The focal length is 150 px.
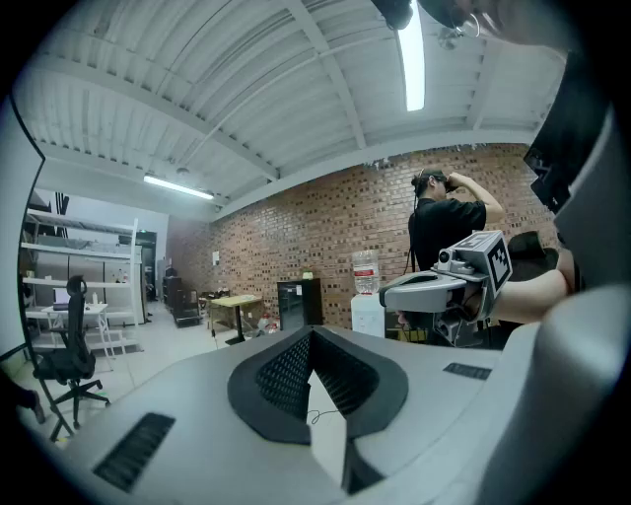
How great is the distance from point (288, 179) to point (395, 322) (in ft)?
7.953

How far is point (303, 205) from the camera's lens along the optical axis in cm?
212.9

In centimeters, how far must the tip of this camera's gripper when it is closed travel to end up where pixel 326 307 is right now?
187.9

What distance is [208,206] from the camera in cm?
317.0

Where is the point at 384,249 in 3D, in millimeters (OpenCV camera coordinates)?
(830, 34, 1574)

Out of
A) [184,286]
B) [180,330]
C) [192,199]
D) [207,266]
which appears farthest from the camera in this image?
[184,286]

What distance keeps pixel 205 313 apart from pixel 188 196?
2.762 m

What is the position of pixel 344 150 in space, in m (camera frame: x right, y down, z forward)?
(0.504, -1.406, 1.940)

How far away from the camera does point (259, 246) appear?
2473 mm

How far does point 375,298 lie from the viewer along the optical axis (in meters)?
1.243

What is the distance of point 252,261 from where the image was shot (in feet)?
8.272

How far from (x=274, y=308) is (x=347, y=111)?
2800mm

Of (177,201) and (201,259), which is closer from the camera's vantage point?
(177,201)

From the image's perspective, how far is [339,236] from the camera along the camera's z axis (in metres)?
1.834

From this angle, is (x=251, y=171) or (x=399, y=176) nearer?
(x=399, y=176)

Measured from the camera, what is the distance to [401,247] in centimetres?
148.5

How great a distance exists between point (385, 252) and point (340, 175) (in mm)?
1164

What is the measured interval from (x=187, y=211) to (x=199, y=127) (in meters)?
2.228

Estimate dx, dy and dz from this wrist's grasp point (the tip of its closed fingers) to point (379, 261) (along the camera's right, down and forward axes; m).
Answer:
(0.770, 0.126, 1.479)

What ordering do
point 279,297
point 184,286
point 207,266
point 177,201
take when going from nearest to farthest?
1. point 279,297
2. point 177,201
3. point 207,266
4. point 184,286

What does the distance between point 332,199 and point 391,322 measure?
1.574 m

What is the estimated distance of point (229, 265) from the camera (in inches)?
112.67

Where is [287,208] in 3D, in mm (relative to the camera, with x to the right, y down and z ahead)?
(-355, -583, 2260)

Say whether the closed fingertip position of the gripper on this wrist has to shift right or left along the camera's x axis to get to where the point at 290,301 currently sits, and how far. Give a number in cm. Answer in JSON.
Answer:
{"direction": "left", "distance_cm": 23.0}

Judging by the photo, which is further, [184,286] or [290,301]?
[184,286]

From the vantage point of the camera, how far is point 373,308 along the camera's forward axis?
123.3 centimetres

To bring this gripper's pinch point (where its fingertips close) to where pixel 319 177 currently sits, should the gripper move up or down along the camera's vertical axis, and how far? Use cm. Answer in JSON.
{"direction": "up", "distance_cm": 105.3}
